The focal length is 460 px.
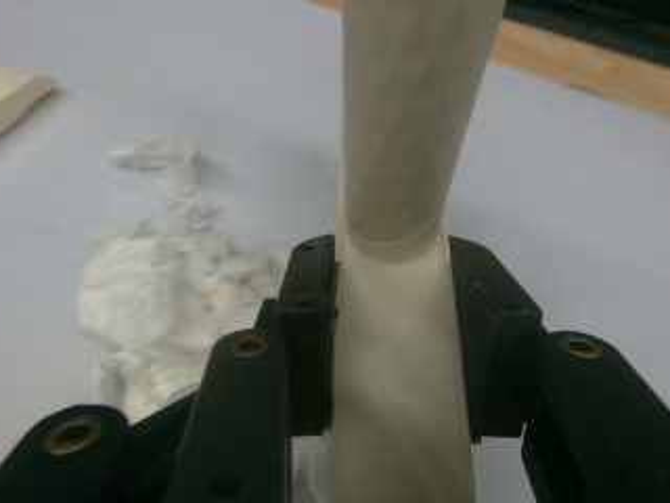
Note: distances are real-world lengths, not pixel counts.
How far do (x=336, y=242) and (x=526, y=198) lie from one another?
0.172 meters

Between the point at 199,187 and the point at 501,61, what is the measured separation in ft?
0.838

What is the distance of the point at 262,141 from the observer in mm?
255

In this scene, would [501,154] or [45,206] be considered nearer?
[45,206]

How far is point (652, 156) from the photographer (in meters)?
0.271

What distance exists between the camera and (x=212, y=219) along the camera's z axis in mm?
223

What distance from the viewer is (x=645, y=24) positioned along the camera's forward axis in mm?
1542

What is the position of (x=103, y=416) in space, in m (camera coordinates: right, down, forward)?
(-0.031, 0.022, 0.061)

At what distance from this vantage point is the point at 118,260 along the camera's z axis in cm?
18.9

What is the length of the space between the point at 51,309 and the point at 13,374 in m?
0.028

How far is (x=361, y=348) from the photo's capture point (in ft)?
0.278

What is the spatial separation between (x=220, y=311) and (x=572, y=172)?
0.208m

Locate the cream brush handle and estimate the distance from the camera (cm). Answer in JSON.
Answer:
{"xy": [411, 135], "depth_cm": 7.1}

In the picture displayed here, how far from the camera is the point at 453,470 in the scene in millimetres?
72

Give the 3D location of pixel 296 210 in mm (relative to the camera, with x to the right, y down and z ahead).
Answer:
(-19, -21, 230)

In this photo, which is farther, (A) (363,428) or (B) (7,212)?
(B) (7,212)

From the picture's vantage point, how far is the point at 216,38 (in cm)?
30.4

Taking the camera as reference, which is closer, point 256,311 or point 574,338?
point 574,338
